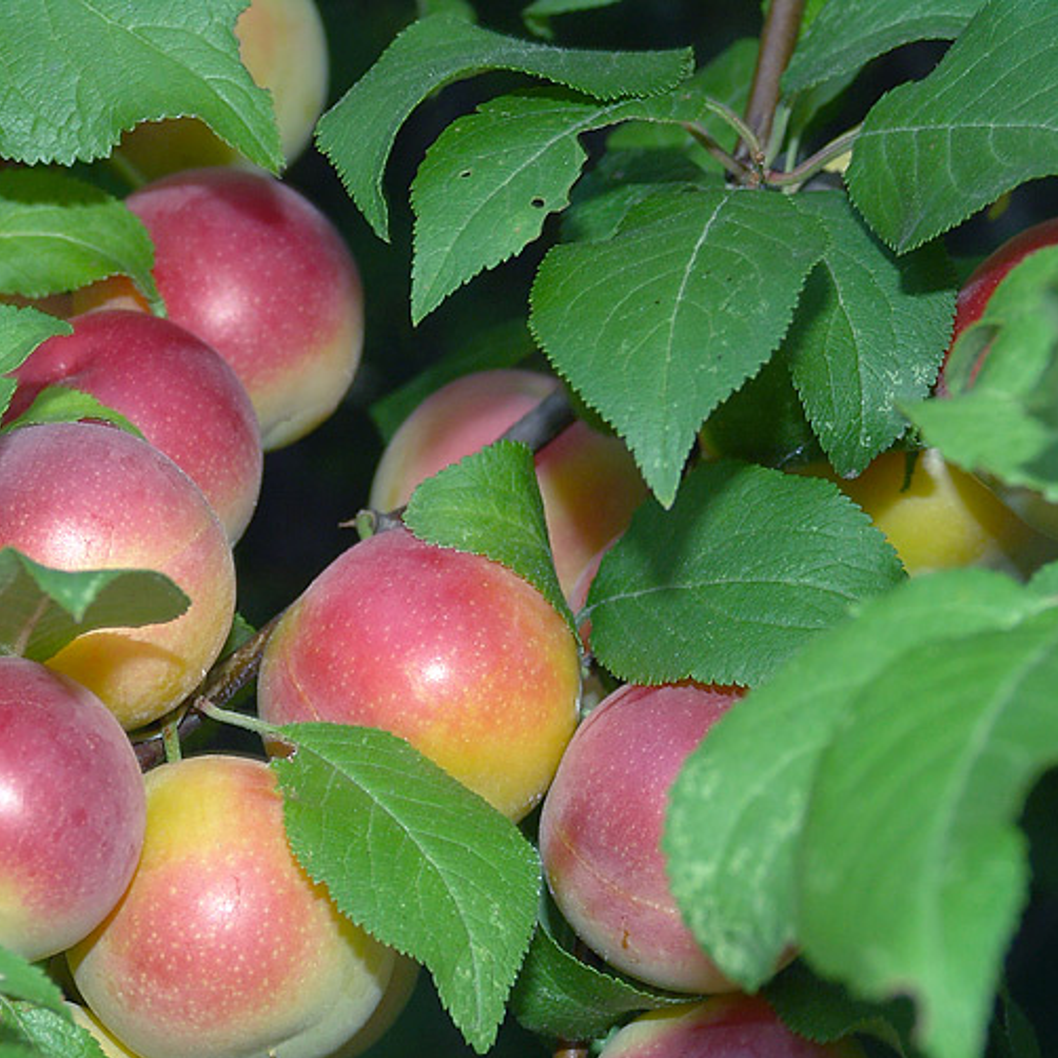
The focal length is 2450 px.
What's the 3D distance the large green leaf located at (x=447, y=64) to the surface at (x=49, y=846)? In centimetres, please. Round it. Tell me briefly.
Close to 13 cm.

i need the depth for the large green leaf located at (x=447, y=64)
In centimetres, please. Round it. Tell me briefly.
Close to 36 cm.

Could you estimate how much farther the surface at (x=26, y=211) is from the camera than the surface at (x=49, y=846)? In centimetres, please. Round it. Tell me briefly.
Estimated 8 cm.

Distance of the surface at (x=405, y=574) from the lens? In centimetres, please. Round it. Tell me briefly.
Estimated at 37 cm.

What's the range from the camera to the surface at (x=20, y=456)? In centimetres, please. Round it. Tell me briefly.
Roughly 35 cm from the viewpoint.

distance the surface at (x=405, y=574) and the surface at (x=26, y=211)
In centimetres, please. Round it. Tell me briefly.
That's roughly 9 cm.

